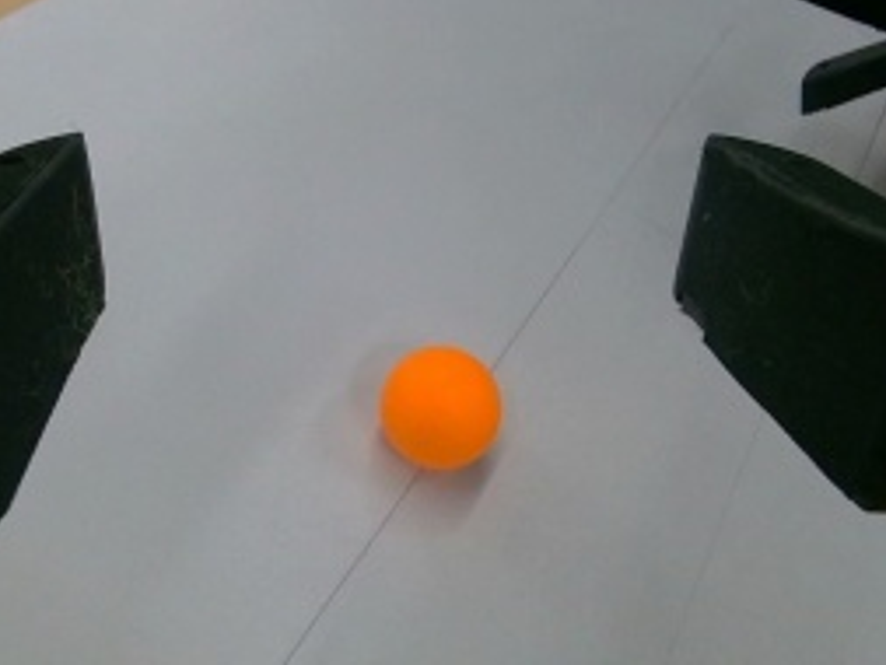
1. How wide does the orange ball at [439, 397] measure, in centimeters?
3.8 cm
